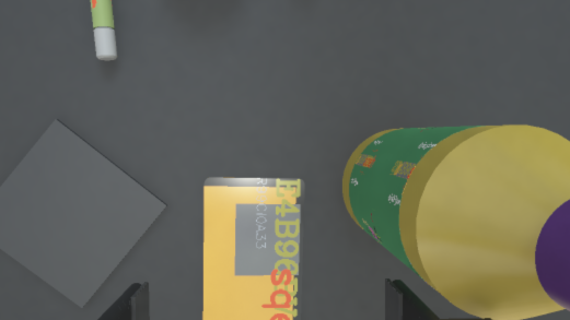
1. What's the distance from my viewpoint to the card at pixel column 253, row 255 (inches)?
8.5 in or so.
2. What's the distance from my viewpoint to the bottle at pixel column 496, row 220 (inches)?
4.1 in or so.
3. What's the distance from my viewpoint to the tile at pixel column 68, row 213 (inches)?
8.0 in or so.
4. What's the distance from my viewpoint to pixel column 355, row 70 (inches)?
8.4 in or so.
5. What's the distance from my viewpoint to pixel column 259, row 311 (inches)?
8.6 in or so.
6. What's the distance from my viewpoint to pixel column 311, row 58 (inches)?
8.3 in or so.
